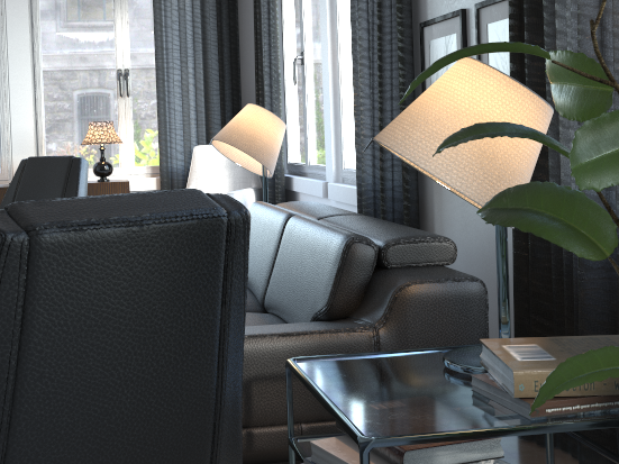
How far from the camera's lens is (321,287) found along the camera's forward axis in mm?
2588

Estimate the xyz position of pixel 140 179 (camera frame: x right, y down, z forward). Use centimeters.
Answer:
(-116, -36, 681)

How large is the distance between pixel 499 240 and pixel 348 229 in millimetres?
897

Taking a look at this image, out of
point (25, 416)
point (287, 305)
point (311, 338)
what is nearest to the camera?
point (25, 416)

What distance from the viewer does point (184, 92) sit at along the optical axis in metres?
6.74

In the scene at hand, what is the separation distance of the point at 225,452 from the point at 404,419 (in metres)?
0.38

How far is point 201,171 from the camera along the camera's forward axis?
6706 millimetres

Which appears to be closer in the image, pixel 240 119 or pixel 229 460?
pixel 229 460

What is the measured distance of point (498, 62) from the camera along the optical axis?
10.3 feet

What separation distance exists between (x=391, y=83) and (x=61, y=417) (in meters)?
2.95

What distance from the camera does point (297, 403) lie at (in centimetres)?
228

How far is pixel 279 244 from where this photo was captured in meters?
3.22

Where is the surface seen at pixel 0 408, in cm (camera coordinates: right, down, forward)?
(-36, 21, 115)

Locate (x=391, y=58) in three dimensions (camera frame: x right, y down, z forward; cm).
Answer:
(32, -69, 395)

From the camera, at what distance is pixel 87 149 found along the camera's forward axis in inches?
268

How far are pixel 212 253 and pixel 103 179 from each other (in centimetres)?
532

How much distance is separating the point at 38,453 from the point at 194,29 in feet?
19.0

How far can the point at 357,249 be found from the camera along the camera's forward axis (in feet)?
8.21

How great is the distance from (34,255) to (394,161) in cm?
297

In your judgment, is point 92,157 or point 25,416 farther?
point 92,157

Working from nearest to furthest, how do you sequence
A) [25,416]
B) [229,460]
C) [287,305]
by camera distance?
[25,416], [229,460], [287,305]

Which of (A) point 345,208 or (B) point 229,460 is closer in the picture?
(B) point 229,460

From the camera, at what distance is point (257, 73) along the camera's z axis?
6.68m
